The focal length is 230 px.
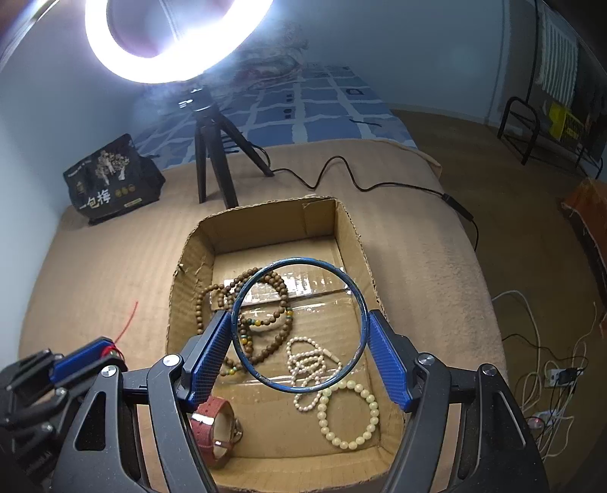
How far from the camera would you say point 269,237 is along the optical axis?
27.8cm

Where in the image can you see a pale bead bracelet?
(349, 417)

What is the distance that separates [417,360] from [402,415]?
88 millimetres

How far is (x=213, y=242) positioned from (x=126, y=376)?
0.728 feet

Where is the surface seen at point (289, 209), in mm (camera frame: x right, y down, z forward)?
(-10, -47, 252)

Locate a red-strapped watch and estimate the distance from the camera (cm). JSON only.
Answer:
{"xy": [212, 420], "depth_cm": 13.0}

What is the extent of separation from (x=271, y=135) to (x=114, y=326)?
1.643 feet

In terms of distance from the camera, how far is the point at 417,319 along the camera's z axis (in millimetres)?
214

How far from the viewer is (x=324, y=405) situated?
170 millimetres

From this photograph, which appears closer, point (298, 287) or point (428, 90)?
point (298, 287)

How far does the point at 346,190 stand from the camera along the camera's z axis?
0.337m

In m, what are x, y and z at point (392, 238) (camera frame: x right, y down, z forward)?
(0.118, -0.017, 0.278)

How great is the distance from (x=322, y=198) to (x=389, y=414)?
214 mm

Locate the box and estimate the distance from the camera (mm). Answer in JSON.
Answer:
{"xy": [265, 212], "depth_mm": 252}

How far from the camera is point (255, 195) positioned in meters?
0.360

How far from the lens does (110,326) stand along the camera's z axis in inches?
9.67

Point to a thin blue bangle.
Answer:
[356,299]

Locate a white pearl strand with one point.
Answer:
[307,364]

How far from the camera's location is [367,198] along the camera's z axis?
0.323 meters

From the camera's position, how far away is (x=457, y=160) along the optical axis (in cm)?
89.7

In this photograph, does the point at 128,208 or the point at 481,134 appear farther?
the point at 481,134

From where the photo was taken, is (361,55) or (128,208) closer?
(128,208)
